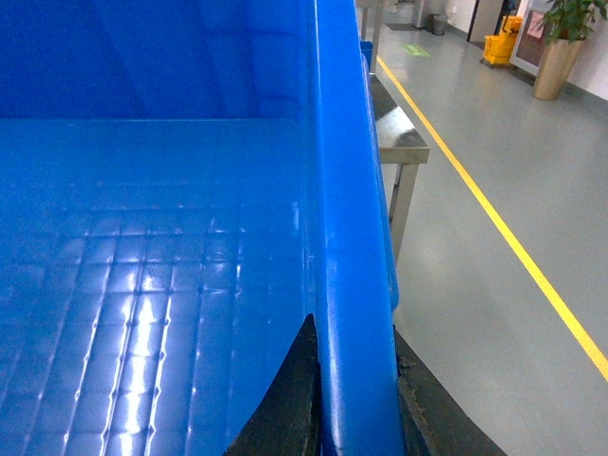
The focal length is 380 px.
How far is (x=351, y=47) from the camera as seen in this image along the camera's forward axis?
0.119m

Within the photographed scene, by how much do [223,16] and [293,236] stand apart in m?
0.145

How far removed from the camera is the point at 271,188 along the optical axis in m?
0.288

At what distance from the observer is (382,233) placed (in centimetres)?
9.0

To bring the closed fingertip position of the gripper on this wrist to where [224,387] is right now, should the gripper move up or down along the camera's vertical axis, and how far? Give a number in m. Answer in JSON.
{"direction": "down", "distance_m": 0.065}

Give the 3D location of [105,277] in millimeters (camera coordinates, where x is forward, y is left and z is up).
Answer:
(257, 138, -28)

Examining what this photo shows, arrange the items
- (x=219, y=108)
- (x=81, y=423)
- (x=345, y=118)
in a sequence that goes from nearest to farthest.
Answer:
(x=345, y=118) < (x=81, y=423) < (x=219, y=108)

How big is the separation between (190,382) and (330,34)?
19.7cm

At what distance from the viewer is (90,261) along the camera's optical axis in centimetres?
26.2

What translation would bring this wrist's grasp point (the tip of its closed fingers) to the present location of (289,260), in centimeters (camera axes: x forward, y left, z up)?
(16.2, 2.4, 0.6)

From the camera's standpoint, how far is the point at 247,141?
306 millimetres

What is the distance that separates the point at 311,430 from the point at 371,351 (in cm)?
1.9

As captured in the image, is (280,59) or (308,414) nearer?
(308,414)

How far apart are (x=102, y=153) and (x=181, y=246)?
4.34 inches

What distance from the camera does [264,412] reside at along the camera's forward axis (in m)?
0.067

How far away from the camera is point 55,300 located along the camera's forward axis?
249 mm

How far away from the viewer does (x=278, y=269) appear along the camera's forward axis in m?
0.260

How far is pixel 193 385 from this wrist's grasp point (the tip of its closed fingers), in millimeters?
158

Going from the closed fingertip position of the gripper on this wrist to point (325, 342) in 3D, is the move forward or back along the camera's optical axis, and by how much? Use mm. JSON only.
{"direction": "back", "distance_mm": 22}

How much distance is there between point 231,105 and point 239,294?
0.151m

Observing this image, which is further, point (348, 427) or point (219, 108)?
point (219, 108)

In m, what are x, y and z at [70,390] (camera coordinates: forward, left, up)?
(0.222, 0.140, -0.090)

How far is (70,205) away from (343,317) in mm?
279

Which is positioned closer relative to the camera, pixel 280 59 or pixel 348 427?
pixel 348 427

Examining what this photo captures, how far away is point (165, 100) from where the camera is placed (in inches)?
11.59

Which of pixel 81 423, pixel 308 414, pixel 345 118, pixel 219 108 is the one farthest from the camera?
pixel 219 108

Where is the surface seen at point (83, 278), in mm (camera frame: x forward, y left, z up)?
(257, 154, -29)
